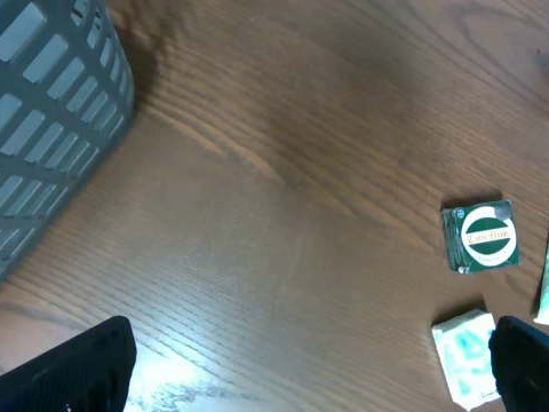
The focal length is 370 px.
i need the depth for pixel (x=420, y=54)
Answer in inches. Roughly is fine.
15 in.
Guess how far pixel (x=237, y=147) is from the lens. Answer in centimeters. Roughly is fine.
35 cm.
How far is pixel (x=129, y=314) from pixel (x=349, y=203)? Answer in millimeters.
219 mm.
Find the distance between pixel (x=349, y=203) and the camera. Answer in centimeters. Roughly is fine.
35 cm.
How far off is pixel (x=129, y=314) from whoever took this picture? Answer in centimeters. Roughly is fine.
33 cm.
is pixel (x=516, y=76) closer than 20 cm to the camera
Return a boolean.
False
